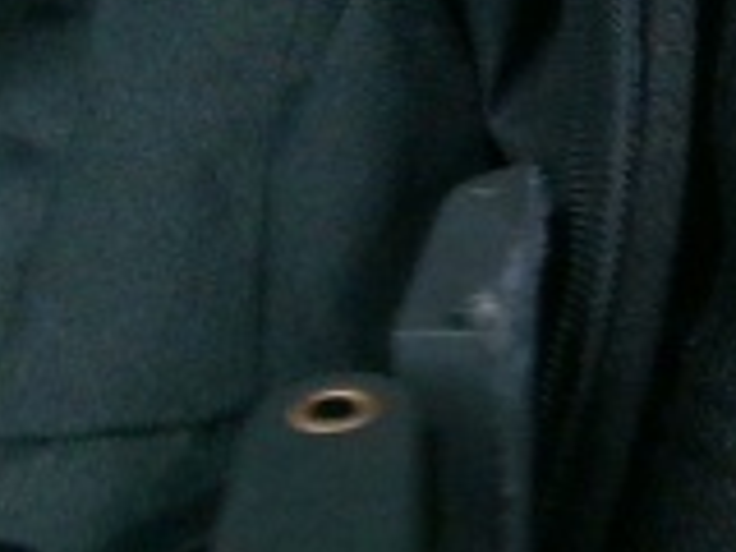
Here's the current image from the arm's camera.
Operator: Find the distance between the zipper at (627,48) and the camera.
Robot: 8.0 cm
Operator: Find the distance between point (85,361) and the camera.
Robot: 13.6 cm
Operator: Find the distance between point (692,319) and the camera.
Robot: 8.3 cm
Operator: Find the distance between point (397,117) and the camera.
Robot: 12.0 cm
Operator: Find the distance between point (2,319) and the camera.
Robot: 14.0 cm
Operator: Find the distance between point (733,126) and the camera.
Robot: 7.6 cm
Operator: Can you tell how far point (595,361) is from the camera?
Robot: 8.4 cm
